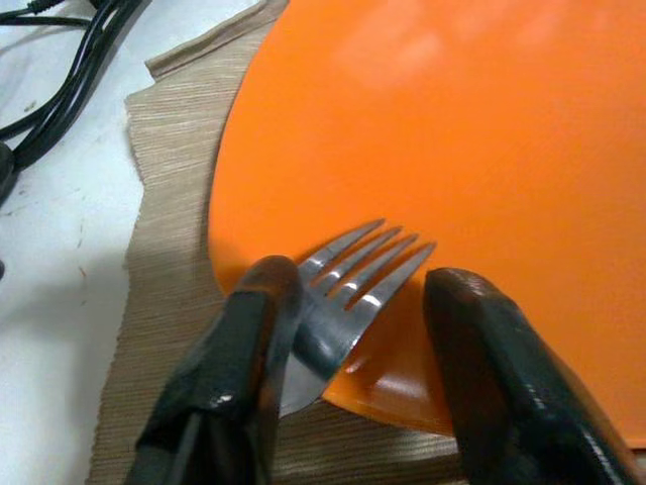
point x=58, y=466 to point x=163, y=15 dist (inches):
9.7
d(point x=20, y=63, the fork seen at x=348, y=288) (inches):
11.6
